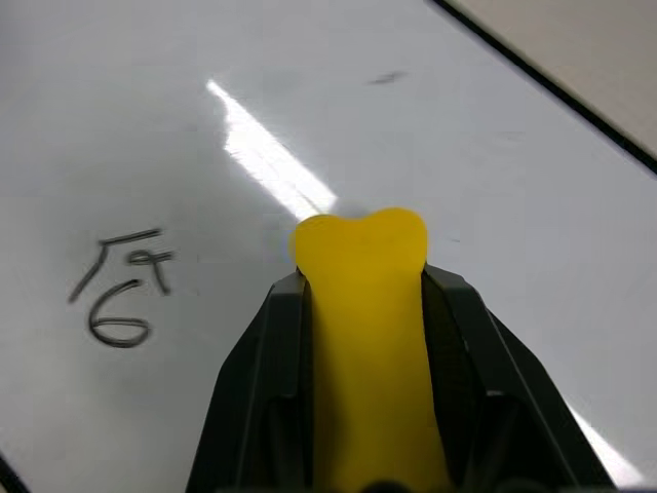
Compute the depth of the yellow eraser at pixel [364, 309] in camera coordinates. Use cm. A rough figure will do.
9

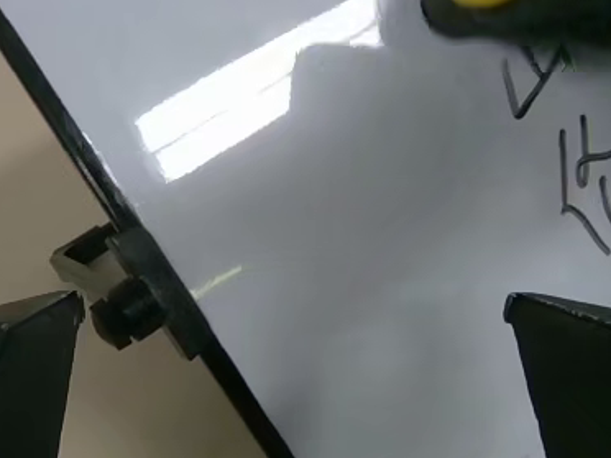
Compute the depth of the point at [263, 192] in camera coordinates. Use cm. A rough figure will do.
13

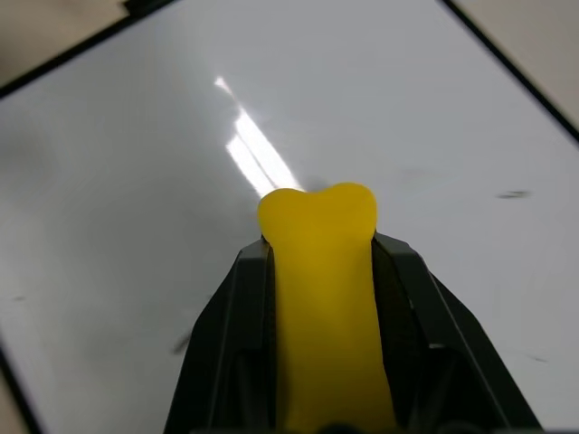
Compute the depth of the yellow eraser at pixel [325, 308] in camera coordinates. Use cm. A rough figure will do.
8

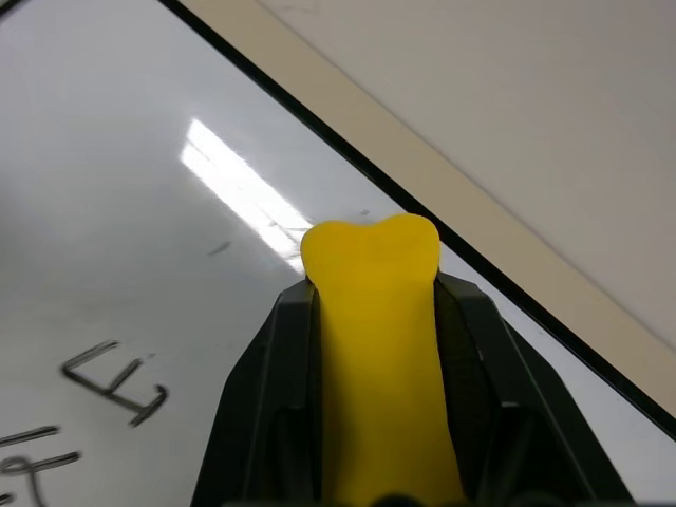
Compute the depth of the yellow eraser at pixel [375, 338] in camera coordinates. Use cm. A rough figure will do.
9

